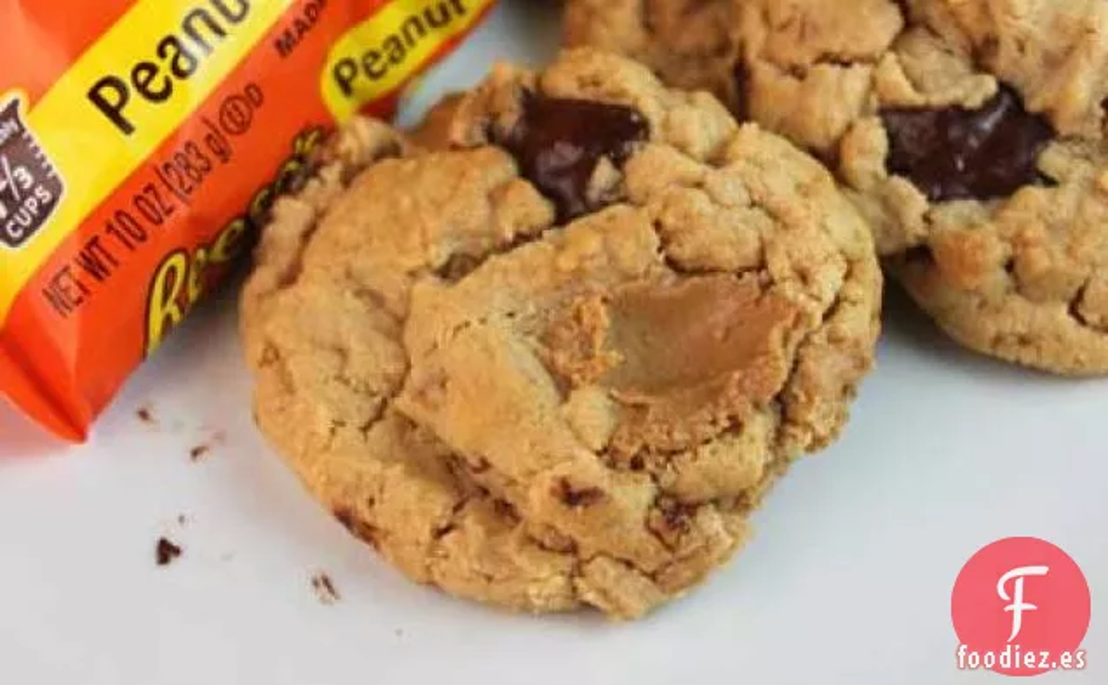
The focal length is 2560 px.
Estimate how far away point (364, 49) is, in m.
0.35
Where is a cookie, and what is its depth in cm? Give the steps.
Position in the image: (561, 339)
Endpoints: (258, 396), (875, 276)
Apparent size = sqrt((875 - 258)^2 + (396 - 276)^2) = 629 px
Real size: about 7.7 cm
Depth = focal length * real size / apparent size = 2560 * 7.7 / 629 = 31.3 cm
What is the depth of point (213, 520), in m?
0.32
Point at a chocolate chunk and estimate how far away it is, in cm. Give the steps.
Position in the image: (969, 149)
Endpoints: (889, 150), (1049, 142)
Apparent size = sqrt((1049 - 889)^2 + (150 - 142)^2) = 160 px
Real size: about 2.0 cm
Depth = focal length * real size / apparent size = 2560 * 2.0 / 160 = 32.0 cm
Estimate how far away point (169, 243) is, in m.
0.33
